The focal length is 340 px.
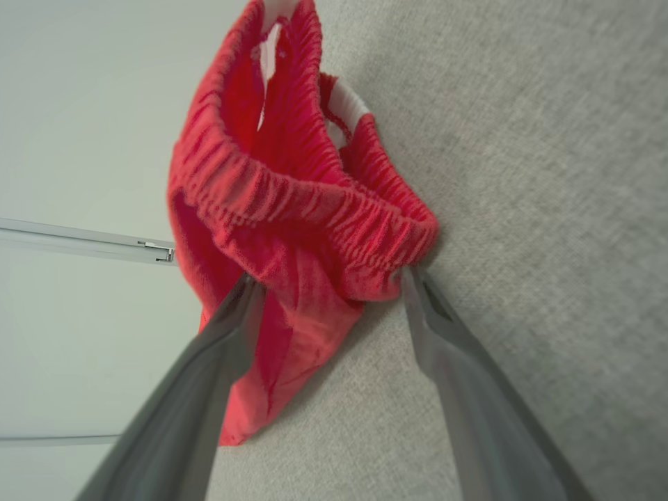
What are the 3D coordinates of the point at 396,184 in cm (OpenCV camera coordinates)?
(2.1, -2.1, 11.3)

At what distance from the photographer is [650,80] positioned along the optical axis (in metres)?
0.06

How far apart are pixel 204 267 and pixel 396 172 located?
0.07 meters

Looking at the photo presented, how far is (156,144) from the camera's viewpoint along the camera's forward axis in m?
0.58

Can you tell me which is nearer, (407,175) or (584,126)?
(584,126)

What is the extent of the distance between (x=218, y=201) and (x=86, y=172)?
0.65 metres

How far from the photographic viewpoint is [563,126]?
0.07 m

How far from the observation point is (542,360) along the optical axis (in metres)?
0.07

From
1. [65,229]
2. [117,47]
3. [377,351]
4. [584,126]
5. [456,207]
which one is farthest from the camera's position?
[65,229]

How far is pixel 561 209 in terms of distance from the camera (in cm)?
7.1

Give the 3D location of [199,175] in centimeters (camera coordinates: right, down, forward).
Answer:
(-3.2, -1.8, 8.1)

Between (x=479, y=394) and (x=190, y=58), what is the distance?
1.960 feet

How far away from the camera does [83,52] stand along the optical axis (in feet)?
1.53

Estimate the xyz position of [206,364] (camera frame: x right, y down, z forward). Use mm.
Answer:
(-26, 24, 71)

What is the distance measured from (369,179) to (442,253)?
0.128 feet

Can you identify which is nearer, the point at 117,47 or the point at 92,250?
the point at 117,47

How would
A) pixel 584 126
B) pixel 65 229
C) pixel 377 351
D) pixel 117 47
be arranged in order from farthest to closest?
1. pixel 65 229
2. pixel 117 47
3. pixel 377 351
4. pixel 584 126

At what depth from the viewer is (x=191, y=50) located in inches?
19.76

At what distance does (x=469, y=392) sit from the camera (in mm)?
67

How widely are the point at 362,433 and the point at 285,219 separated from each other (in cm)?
8.4

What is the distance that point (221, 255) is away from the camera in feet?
0.34

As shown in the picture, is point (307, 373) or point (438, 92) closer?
point (438, 92)

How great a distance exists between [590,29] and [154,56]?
583 millimetres
